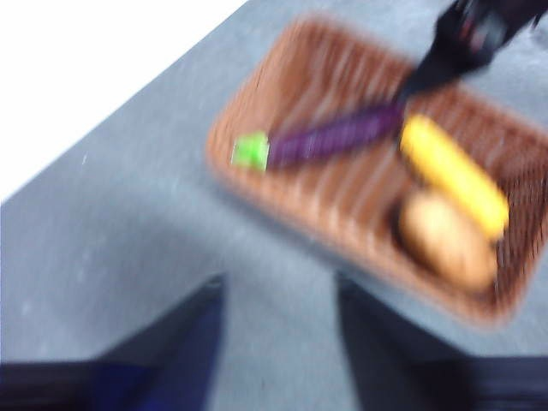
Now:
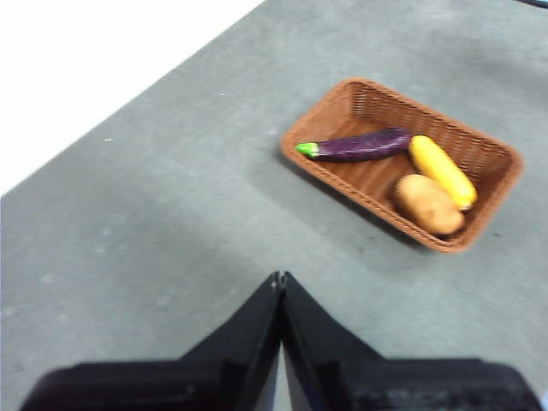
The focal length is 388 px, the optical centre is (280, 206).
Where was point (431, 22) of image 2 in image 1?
[409, 21]
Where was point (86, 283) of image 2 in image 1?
[66, 315]
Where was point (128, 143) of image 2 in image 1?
[104, 162]
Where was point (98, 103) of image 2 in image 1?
[71, 122]
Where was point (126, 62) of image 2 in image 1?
[98, 79]
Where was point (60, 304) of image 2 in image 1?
[40, 339]
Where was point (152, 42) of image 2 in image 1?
[124, 56]
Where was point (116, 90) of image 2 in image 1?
[90, 108]
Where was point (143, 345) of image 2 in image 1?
hidden
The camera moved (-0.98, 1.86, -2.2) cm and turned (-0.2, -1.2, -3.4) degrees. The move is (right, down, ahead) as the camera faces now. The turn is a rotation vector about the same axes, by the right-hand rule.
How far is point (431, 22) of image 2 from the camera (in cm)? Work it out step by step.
In image 1: (409, 21)
Lens distortion: small
Corrected for the turn = (409, 21) rotated by (0.2, 1.2, 3.4) degrees = (429, 26)
Shift in y = 26 - 22 = 4 px, too small to triangulate
Depth by eye ≈ 80.2 cm
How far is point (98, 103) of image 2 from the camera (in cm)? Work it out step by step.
In image 1: (71, 122)
Lens distortion: small
Corrected for the turn = (71, 122) rotated by (0.2, 1.2, 3.4) degrees = (87, 110)
Shift in x = 87 - 98 = -11 px
Pixels from centre = 87 - 280 = -193 px
Depth = (focal length · move right - pixels from centre · move ahead) / shift = (388 · (-0.98) - (-193) · (-2.2)) / (-11) = (-380.24 - 424.6) / (-11) = -804.84 / (-11) = 73.2 cm
